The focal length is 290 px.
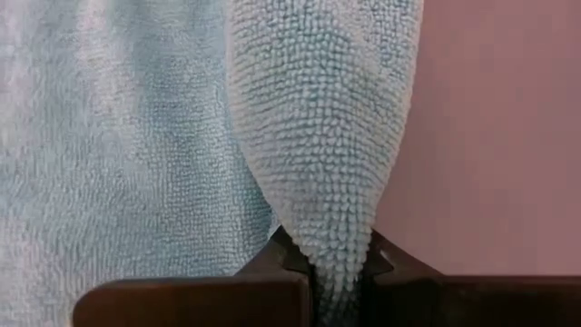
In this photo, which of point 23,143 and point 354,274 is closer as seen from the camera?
point 354,274

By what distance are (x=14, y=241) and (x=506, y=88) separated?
0.749 ft

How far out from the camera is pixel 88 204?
4.36 inches

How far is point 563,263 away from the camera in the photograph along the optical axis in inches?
5.97

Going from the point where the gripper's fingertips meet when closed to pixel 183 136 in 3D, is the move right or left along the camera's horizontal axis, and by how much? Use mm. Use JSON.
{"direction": "left", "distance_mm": 56}

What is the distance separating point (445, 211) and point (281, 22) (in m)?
0.114

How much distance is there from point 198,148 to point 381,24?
0.271 feet

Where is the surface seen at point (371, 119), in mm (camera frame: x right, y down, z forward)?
(22, -13, 83)

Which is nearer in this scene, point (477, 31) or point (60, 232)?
point (60, 232)

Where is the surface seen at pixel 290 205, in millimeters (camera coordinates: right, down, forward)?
(-1, 11, 80)

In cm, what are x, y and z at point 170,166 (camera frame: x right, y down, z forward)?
(-5.0, 0.0, 12.0)

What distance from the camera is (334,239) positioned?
7.4 cm

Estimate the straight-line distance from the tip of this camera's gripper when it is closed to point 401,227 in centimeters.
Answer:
4.8

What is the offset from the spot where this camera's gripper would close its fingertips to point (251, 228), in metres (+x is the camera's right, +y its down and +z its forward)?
(-0.027, 0.006, 0.008)

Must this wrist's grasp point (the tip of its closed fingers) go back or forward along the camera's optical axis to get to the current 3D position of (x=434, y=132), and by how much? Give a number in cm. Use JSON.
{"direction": "forward", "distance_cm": 3.3}

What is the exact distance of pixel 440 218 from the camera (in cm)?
13.9

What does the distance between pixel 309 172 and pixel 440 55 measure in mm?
115

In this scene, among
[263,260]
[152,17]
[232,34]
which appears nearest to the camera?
[263,260]

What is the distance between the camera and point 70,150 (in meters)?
0.113

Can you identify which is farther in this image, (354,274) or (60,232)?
(60,232)

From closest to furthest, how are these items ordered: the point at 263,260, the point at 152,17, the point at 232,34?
the point at 263,260
the point at 232,34
the point at 152,17

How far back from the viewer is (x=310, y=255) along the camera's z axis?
67 millimetres

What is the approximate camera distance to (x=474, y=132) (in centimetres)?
14.8

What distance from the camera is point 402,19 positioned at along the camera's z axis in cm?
9.3

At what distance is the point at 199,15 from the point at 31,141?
0.276 ft

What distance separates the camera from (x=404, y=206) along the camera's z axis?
136 mm

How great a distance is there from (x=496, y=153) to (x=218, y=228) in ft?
0.464
